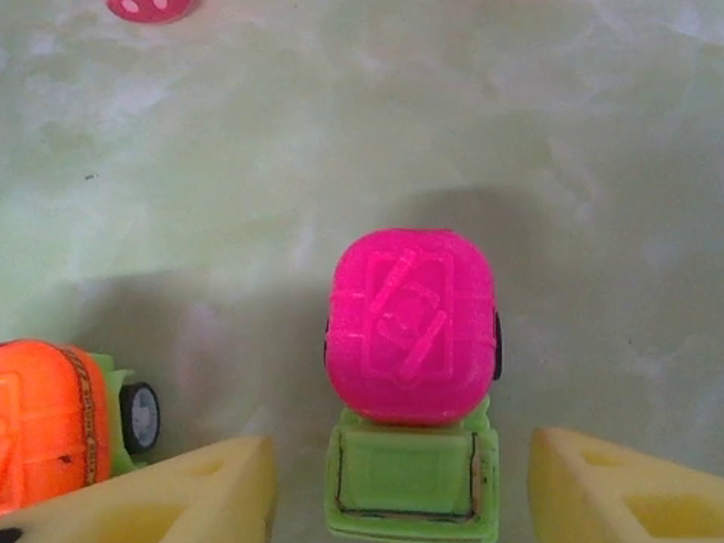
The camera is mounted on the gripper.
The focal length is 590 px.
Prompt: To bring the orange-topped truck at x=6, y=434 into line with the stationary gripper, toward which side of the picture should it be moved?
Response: right

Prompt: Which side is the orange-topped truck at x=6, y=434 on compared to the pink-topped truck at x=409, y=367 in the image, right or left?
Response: left

